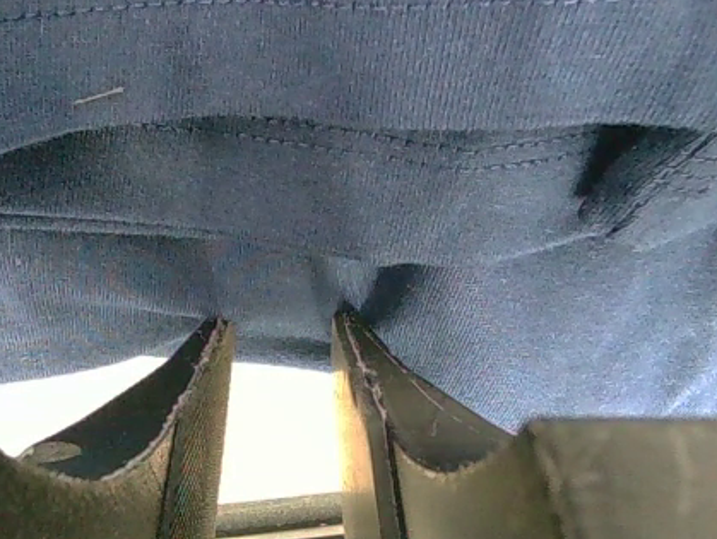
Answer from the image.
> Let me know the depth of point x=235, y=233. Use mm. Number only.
113
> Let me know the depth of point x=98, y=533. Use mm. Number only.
49
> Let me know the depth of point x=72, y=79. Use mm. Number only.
83
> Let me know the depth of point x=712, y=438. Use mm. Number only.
37
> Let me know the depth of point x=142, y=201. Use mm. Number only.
105
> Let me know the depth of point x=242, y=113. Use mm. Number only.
91
